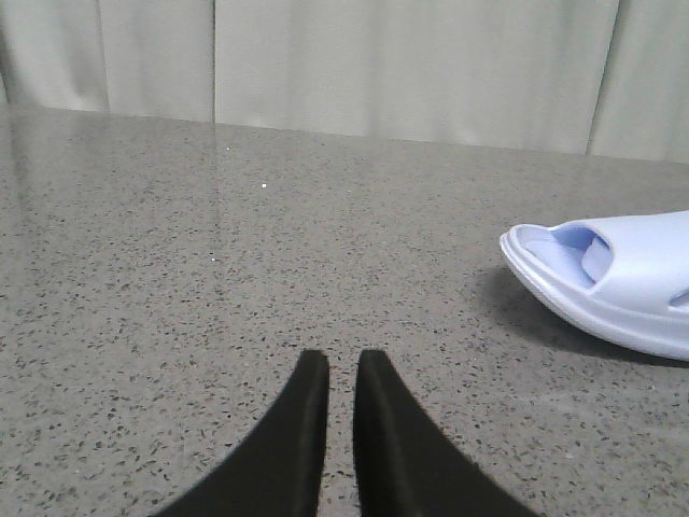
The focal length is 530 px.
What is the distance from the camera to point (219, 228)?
1.191 ft

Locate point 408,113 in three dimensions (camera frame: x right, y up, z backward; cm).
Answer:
(7.3, 14.2, -61.3)

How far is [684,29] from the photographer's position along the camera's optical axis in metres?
0.567

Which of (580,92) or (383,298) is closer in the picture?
(383,298)

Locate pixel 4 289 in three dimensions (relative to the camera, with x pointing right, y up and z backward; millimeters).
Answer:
(-176, -27, -277)

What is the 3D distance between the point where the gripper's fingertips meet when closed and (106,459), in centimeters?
11.9

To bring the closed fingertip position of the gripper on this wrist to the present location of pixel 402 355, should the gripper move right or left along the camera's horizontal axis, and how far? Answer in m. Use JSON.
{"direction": "right", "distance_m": 0.028}

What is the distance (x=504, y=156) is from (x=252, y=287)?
383 millimetres

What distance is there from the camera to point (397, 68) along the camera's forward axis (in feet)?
1.943

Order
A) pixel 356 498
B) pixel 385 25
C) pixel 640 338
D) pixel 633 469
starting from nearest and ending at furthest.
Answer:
pixel 356 498
pixel 633 469
pixel 640 338
pixel 385 25

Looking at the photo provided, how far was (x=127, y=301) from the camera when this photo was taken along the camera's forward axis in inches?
10.87

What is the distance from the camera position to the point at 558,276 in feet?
0.865

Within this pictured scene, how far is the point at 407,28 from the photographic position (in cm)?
57.6

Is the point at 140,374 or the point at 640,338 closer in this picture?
the point at 140,374

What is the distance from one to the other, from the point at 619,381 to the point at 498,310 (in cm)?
6.8

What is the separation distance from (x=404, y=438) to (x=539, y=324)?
23.0 centimetres

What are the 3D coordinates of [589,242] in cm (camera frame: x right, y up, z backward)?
(13.7, -0.3, -30.1)

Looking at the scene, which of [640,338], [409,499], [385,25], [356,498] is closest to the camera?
[409,499]

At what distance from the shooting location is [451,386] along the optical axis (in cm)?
23.8

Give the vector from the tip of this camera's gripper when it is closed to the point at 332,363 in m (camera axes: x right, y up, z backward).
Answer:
(-0.006, -0.025, -0.128)

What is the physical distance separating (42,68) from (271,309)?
19.20 inches

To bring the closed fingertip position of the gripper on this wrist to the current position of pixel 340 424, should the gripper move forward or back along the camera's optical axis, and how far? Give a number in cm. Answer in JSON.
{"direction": "forward", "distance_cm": 9.6}

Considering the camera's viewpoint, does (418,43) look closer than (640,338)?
No

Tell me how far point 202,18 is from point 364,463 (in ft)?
1.840

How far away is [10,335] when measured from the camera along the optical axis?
245 millimetres

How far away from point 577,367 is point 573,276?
44 millimetres

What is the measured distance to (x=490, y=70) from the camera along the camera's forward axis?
1.931 feet
